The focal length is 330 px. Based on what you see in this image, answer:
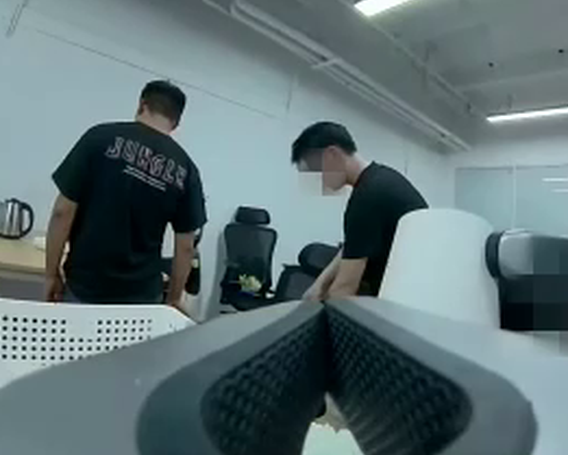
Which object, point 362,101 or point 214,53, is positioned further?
point 362,101

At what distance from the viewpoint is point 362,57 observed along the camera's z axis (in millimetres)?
3629

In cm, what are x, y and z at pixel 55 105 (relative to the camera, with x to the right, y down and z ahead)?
(-170.3, -78.9, 207.4)

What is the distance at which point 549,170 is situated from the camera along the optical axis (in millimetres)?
4113

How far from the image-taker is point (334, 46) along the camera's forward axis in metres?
3.329

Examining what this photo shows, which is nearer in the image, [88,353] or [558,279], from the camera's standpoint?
[558,279]

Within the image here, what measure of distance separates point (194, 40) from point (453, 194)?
4.900 metres

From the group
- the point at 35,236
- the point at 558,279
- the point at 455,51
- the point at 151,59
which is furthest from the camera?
the point at 455,51

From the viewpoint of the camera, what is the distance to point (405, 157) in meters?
4.735

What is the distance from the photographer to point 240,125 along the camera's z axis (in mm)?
3016

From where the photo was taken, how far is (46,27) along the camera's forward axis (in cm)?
187.9

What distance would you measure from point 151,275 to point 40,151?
1680 millimetres

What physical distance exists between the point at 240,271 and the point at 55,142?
1.775 meters

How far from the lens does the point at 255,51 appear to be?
116.99 inches

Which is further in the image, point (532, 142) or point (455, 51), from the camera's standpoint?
point (532, 142)

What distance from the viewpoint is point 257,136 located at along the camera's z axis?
3147mm

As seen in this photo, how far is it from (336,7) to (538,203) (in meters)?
4.202

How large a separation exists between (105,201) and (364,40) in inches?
148.34

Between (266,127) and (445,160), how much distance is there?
397.4 centimetres

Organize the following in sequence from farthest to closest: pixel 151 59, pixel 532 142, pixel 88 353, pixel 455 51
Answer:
pixel 532 142 > pixel 455 51 > pixel 151 59 > pixel 88 353

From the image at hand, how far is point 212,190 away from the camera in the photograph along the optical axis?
2947 millimetres

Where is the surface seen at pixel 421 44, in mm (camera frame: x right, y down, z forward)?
(1873, -2436, 3736)

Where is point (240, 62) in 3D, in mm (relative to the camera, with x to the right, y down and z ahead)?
(-456, -1574, 2899)
